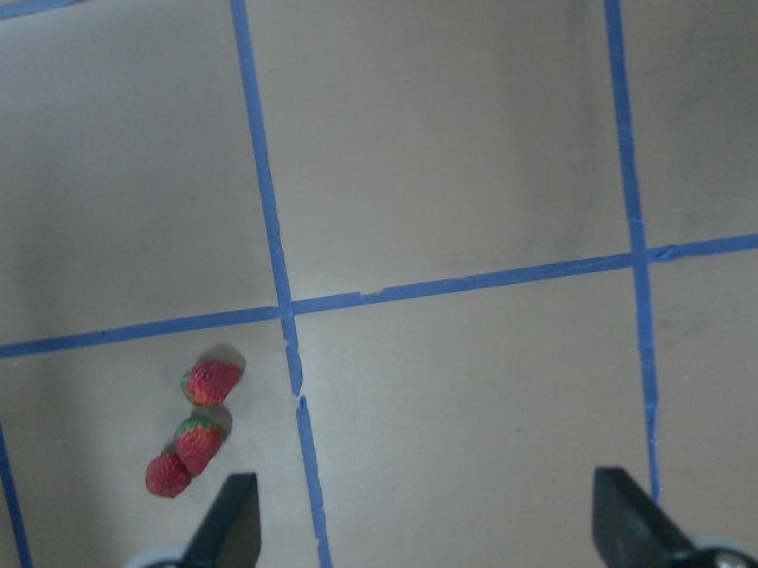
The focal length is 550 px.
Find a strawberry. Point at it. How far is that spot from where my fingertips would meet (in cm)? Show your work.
Where the fingertips would meet: at (422, 483), depth ≈ 16.0 cm
Strawberry: at (206, 385), depth ≈ 37.0 cm
Ahead = object depth - fingertip depth = 37.0 - 16.0 = 21.0 cm
Right of the fingertips ≈ -12.9 cm
Down from the fingertips ≈ 0.9 cm
Distance = √(ahead² + right² + down²) = √(21.0² + (-12.9)² + 0.9²) = 24.7 cm
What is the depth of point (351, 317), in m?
0.386
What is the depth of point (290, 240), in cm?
38.2
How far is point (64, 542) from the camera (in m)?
0.420
